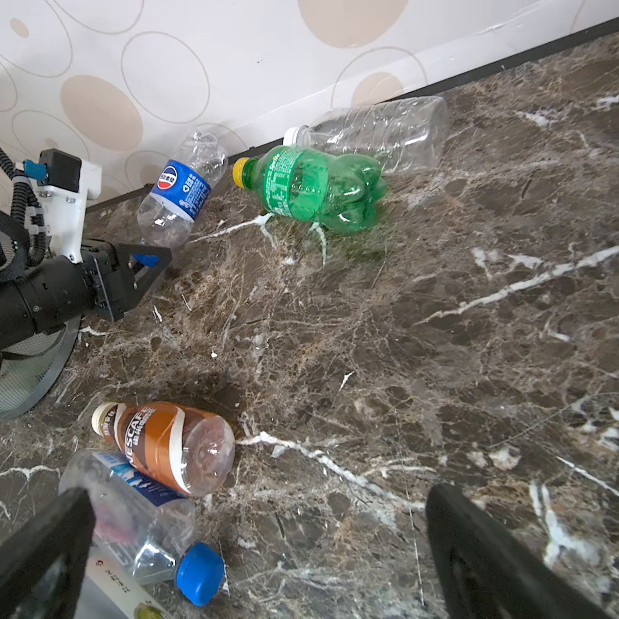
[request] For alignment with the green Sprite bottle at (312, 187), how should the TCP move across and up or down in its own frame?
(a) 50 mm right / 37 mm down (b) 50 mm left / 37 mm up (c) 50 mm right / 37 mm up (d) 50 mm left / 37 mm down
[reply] c
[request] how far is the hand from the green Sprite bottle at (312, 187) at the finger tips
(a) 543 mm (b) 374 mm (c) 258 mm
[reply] c
